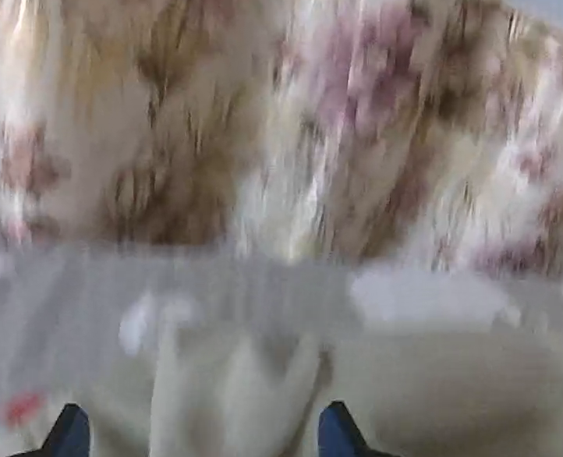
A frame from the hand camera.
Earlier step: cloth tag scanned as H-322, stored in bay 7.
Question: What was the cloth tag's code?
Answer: The cloth tag's code was H-322.

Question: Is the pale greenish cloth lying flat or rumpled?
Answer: It is rumpled, with raised folds.

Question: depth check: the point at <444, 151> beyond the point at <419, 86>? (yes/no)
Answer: yes

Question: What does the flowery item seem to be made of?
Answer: It seems to be made of fabric.

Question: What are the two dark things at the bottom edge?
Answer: The gripper's fingertips

